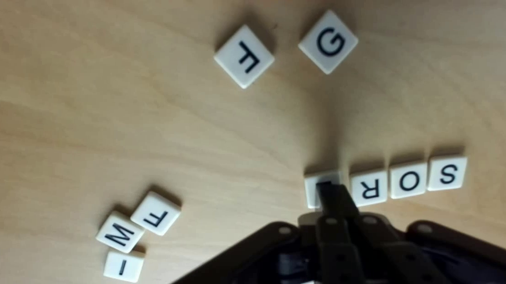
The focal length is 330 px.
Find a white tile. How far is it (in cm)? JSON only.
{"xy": [328, 43], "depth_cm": 13.9}
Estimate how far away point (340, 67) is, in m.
0.148
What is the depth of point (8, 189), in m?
0.159
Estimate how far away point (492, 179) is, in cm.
18.1
